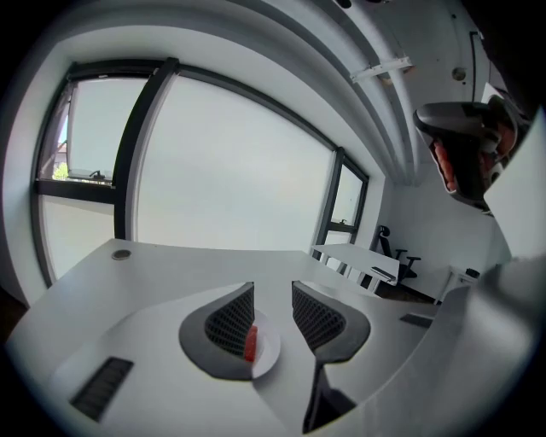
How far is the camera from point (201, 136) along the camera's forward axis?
640 mm

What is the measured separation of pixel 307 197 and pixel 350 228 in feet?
3.128

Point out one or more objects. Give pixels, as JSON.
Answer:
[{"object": "plate", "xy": [267, 351]}, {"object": "meat", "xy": [250, 344]}]

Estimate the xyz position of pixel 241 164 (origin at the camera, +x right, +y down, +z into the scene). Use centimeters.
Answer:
(-20.8, -37.3, 81.5)

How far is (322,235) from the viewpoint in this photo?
4.388ft

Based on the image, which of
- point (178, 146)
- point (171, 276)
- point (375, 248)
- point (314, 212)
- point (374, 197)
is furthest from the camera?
point (375, 248)

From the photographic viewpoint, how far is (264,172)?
91.7cm

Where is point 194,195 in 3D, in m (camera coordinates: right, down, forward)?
(-0.472, -0.149, 0.706)

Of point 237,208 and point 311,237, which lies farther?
point 311,237

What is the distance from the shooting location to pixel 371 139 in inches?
42.09

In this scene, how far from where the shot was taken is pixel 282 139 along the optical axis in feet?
3.041

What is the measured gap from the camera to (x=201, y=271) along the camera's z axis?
0.333 m

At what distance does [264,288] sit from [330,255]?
0.604 meters

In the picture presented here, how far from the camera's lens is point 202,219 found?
0.763 meters

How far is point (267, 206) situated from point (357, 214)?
152.5cm

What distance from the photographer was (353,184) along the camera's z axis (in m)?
1.541

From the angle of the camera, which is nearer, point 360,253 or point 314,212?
point 360,253

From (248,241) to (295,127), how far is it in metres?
1.029
